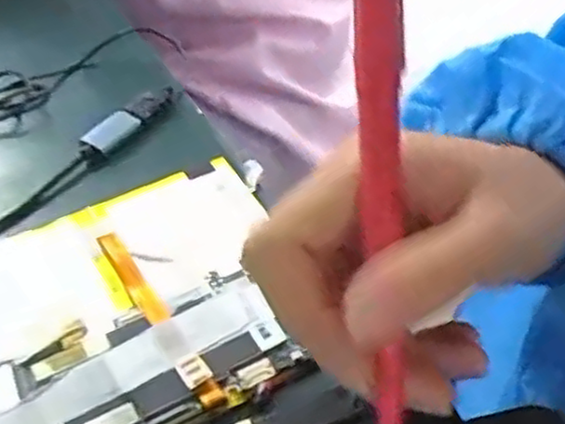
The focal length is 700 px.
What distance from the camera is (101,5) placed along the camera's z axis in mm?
614

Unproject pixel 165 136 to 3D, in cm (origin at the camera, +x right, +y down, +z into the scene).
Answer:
(-5.8, -3.8, 36.4)

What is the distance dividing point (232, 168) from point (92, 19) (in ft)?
1.133

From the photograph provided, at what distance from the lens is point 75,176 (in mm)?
349

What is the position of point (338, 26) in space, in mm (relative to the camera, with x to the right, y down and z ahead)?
(62, -205, 768)

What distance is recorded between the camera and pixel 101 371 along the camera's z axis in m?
0.258

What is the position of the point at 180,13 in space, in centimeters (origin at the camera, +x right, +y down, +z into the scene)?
(-9.5, -18.7, 67.4)

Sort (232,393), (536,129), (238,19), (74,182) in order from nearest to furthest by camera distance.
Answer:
(536,129) < (232,393) < (74,182) < (238,19)

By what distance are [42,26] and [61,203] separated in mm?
312

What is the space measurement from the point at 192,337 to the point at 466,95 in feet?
0.430

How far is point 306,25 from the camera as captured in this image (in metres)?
0.746

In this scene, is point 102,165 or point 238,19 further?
point 238,19

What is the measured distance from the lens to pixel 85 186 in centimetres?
34.8

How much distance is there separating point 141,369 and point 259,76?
52.0cm

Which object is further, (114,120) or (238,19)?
(238,19)

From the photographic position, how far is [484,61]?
22.5 cm

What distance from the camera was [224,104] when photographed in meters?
0.729

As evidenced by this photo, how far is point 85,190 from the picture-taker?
347mm

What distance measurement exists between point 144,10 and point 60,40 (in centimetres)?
7.8

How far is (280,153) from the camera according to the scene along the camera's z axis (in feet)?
2.507

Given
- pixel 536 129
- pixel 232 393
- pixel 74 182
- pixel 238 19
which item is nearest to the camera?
pixel 536 129

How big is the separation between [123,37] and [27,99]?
6.2 centimetres
